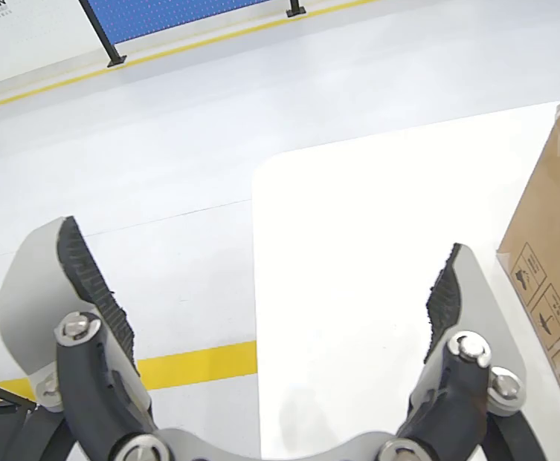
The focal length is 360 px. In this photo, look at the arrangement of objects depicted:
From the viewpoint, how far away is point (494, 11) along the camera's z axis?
2136 millimetres

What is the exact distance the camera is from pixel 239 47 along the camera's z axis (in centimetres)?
242.3

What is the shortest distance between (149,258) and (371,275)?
3.801 feet

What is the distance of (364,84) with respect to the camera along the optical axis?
184.3cm

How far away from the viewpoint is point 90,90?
95.87 inches

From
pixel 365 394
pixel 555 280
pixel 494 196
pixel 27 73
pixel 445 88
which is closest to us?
pixel 555 280

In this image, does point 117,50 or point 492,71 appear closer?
point 492,71

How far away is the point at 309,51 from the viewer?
219.1cm

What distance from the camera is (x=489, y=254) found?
1.111 feet

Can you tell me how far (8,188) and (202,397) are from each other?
1.663 metres

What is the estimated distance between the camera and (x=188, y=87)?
217.8cm

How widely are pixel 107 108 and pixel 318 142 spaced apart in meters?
1.458

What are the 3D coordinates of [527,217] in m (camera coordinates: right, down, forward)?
(0.184, -0.010, 0.266)

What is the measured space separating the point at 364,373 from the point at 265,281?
127 mm

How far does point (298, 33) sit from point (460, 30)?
3.293 feet

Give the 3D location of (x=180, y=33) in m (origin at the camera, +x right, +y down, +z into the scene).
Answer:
(-0.761, -1.507, 2.675)

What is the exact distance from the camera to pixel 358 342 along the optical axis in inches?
12.17

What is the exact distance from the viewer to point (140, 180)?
165.8cm

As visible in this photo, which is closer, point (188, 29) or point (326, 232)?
point (326, 232)

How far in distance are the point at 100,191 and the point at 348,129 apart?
1193 mm

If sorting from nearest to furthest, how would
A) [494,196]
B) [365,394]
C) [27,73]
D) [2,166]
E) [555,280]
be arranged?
[555,280], [365,394], [494,196], [2,166], [27,73]

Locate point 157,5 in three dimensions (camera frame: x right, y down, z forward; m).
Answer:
(-0.865, -1.591, 2.445)

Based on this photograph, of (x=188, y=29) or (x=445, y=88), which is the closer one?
(x=445, y=88)
